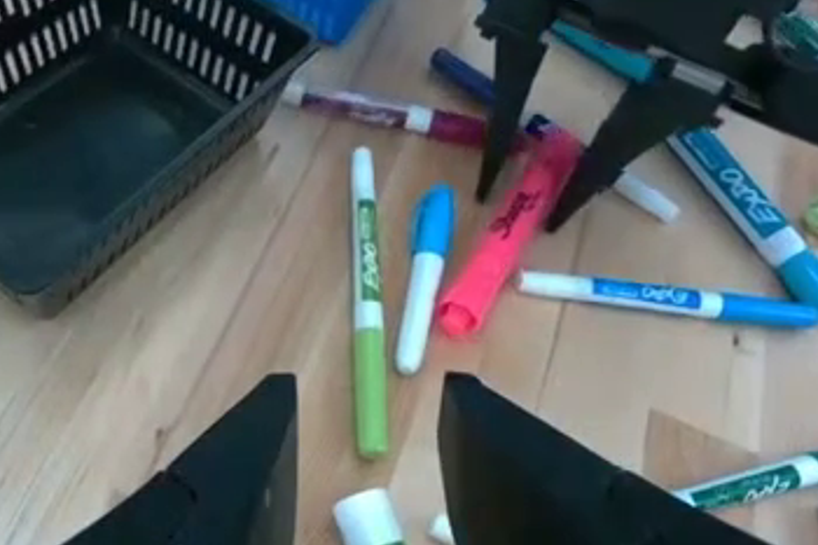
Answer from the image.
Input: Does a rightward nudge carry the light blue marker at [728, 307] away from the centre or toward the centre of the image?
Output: away from the centre
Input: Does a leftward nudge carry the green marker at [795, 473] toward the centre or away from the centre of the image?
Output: toward the centre
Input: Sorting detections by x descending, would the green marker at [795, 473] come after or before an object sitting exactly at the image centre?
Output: before
